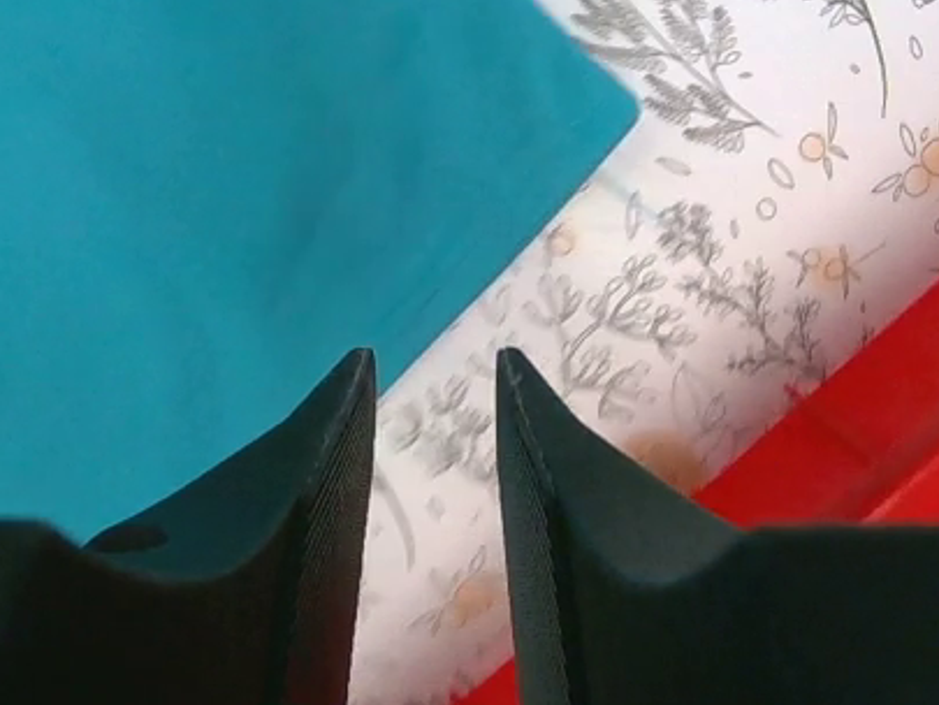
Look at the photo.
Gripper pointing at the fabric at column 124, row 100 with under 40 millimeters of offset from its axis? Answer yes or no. no
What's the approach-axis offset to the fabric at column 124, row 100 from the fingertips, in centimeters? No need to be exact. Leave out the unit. 11
